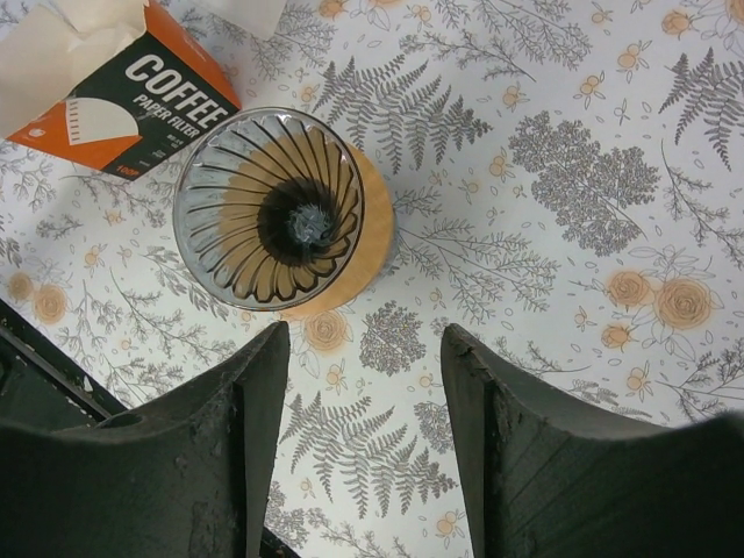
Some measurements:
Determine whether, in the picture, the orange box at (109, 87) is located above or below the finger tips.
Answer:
above
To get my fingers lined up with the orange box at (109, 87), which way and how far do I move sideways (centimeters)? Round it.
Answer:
18 cm left
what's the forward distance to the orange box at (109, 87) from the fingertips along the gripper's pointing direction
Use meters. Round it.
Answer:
approximately 0.23 m
